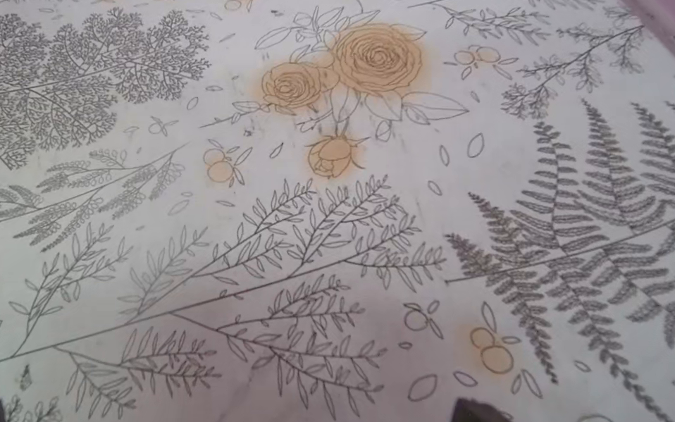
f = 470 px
How far into the scene is the surface at (41, 96), counting from the camera?
A) 8 centimeters B) 12 centimeters C) 31 centimeters D) 20 centimeters
D

Given the surface at (598, 210) and the surface at (28, 280), return the one farther from the camera.
A) the surface at (598, 210) B) the surface at (28, 280)
A

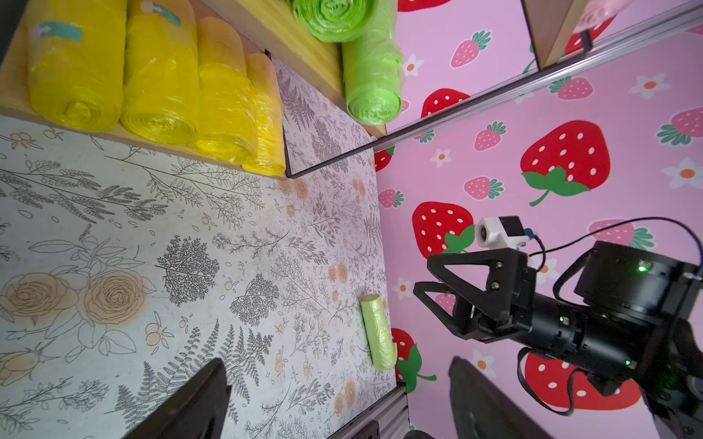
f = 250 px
How far into the scene is the surface at (271, 102), counting from the camera?
A) 7 centimeters B) 31 centimeters C) 14 centimeters
B

Given the surface at (237, 313) and the surface at (94, 246), return the one farther from the camera.
A) the surface at (94, 246) B) the surface at (237, 313)
B

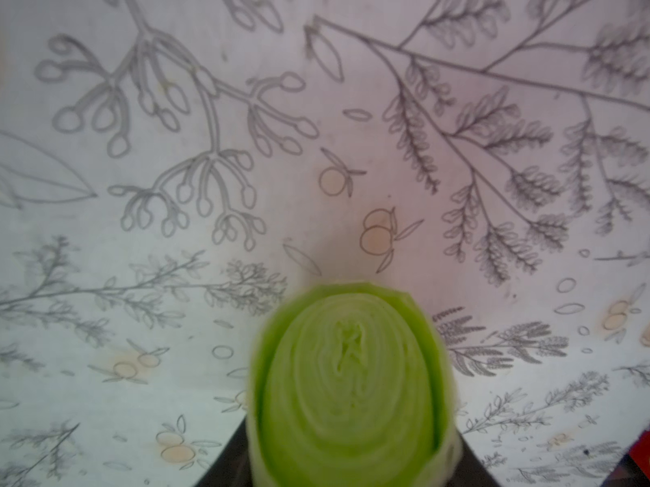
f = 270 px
How far into the scene is the surface at (274, 64), counting from the camera? A rough figure will do.
6 centimeters

Given the surface at (433, 251) and the surface at (520, 343), return the one farther from the camera.
A) the surface at (433, 251) B) the surface at (520, 343)
B

